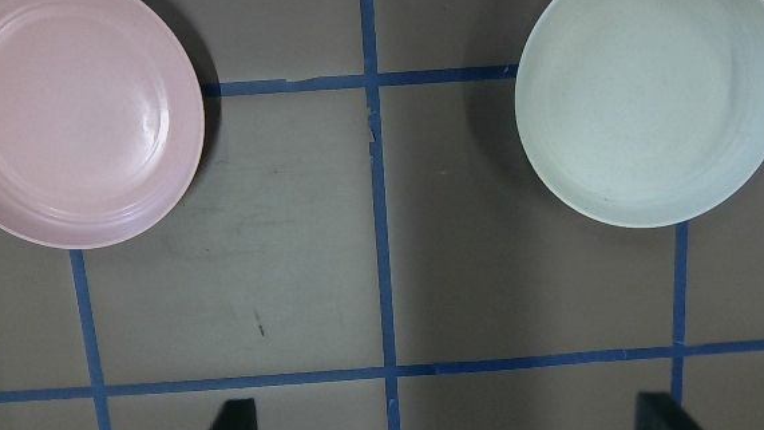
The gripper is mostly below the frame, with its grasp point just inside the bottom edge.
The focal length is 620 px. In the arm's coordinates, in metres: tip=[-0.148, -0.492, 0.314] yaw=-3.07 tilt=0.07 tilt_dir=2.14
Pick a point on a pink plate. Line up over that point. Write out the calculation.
Pink plate: at (83, 105)
Where the gripper would land: (399, 189)
Gap right in the image: about -0.234 m
Gap up in the image: about 0.072 m
Image right, in the arm's axes = (cos(yaw), sin(yaw)) = (cos(-3.07), sin(-3.07)) = (-0.997, -0.072)
Image up, in the arm's axes = (-sin(yaw), cos(yaw)) = (0.072, -0.997)
Move = gap right * image right + gap up * image up = -0.234 * (-0.997, -0.072) + 0.072 * (0.072, -0.997) = (0.238, -0.055) m
Goal = tip + move = (-0.148, -0.492) + (0.238, -0.055) = (0.090, -0.547) m
Length of the move = sqrt(0.238^2 + (-0.055)^2) = 0.244 m
Lined up before the move (within 0.02 m)? 0.244 >= 0.02, so no
